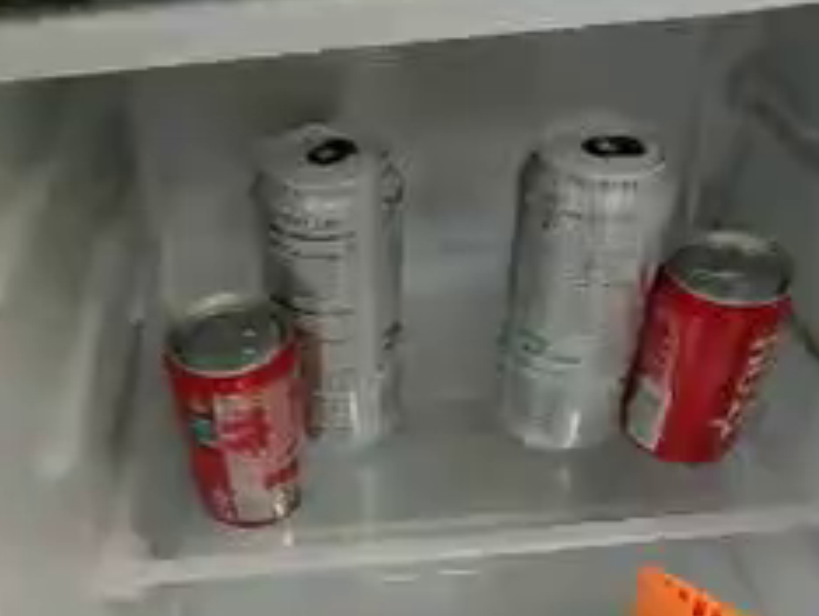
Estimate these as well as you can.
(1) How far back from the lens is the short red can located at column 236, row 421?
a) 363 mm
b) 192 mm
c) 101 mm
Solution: a) 363 mm
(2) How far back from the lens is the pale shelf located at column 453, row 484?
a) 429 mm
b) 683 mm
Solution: a) 429 mm
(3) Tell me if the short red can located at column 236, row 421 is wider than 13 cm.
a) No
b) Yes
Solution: a) No
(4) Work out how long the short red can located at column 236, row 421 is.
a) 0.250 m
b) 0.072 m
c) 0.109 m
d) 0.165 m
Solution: c) 0.109 m
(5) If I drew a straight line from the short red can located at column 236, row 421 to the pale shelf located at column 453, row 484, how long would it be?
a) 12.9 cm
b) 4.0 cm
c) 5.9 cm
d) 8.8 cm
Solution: a) 12.9 cm
